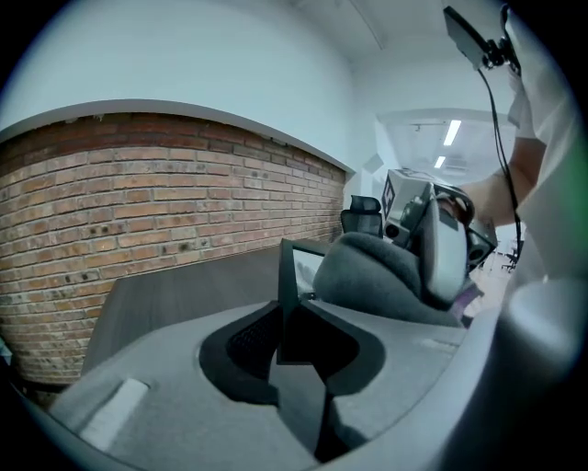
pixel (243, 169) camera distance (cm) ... 70
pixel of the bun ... Can't see any bun.
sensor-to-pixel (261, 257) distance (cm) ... 74
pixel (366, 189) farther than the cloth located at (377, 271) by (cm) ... 144
